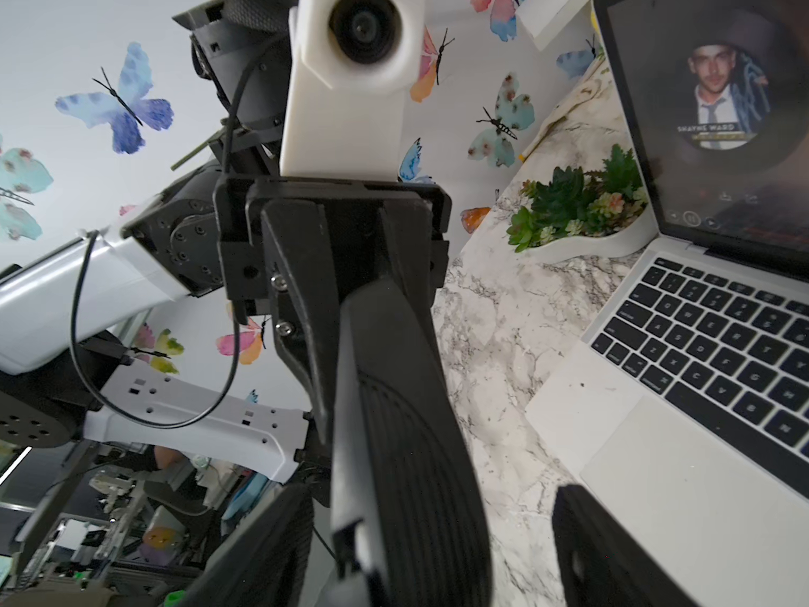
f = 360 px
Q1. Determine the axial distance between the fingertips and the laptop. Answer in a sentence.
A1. Only counting the approach direction, the laptop is forward of the fingertip plane by 12.9 cm.

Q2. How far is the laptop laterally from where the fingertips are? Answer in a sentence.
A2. The lateral move that lines the hand up with the laptop is 20.6 cm right.

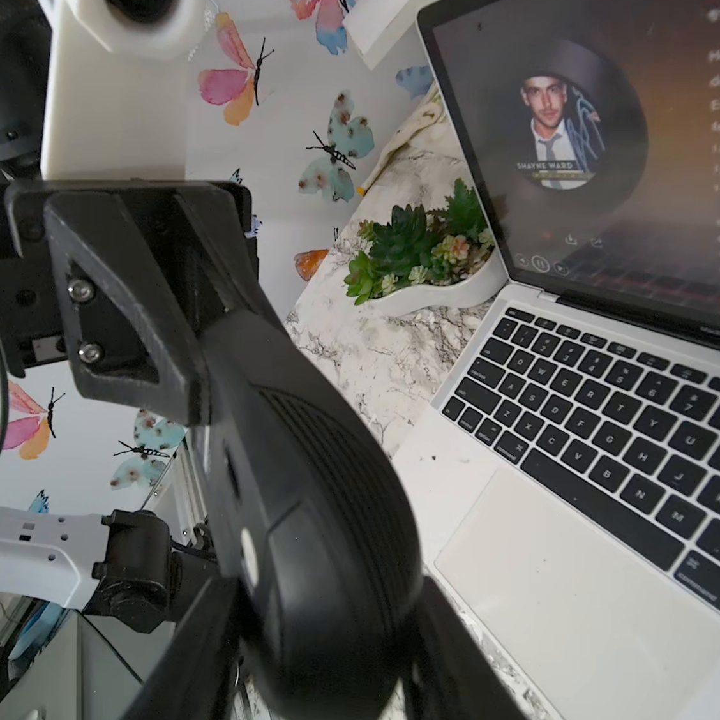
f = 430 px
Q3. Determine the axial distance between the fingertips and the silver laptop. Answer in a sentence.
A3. Only counting the approach direction, the silver laptop is forward of the fingertip plane by 13.3 cm.

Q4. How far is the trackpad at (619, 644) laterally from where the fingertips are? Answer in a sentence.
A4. The lateral move that lines the hand up with the trackpad is 15.5 cm right.

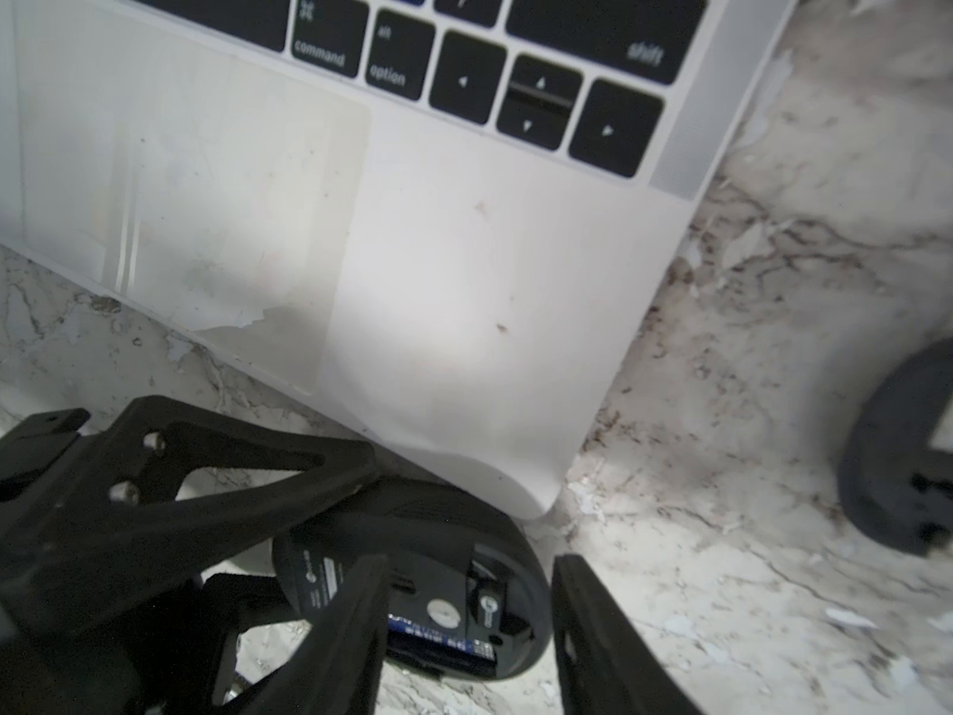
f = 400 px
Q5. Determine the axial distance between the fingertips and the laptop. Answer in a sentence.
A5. Only counting the approach direction, the laptop is forward of the fingertip plane by 5.7 cm.

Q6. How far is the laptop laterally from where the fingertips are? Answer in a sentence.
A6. The lateral move that lines the hand up with the laptop is 2.5 cm left.

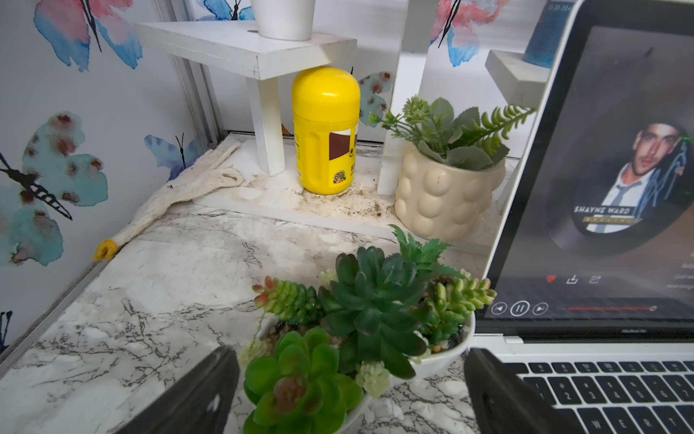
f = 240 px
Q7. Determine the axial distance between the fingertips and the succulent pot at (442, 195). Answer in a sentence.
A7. Only counting the approach direction, the succulent pot at (442, 195) is forward of the fingertip plane by 14.9 cm.

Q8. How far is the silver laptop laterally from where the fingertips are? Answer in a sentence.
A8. The lateral move that lines the hand up with the silver laptop is 20.1 cm right.

